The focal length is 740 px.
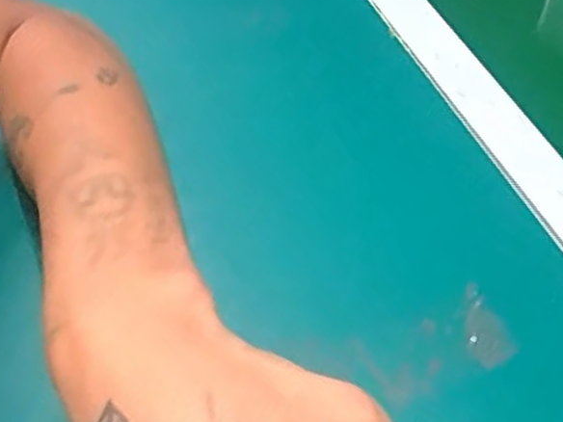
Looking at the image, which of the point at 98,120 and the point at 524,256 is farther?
the point at 524,256

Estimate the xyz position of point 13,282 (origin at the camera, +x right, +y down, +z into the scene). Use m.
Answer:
(-0.134, 0.035, 0.397)

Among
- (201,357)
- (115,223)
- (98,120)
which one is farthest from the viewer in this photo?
(98,120)

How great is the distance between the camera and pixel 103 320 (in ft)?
0.82

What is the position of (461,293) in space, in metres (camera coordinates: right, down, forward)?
(0.096, 0.044, 0.391)

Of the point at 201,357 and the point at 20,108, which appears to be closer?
the point at 201,357

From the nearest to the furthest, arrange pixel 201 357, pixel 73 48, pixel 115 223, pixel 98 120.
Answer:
pixel 201 357, pixel 115 223, pixel 98 120, pixel 73 48

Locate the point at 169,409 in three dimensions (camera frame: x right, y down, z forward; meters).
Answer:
(-0.033, 0.060, 0.235)

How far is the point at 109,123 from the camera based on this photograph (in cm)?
33.1

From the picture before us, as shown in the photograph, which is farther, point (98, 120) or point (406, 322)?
point (406, 322)

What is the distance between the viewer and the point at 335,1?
55.0 cm

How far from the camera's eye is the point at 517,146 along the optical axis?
454mm

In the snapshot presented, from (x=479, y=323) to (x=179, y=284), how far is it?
18.7cm

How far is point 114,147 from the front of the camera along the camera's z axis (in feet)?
1.04

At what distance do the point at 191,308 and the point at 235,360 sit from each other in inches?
0.92

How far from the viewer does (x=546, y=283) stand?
393 mm

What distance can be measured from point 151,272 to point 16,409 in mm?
138

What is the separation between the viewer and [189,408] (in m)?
0.23

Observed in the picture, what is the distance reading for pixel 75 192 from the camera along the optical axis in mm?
296

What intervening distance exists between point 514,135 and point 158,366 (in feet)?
1.00

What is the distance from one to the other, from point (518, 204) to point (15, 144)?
27.7cm

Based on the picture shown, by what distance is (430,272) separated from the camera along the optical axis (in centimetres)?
41.0

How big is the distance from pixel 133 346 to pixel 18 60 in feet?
0.61
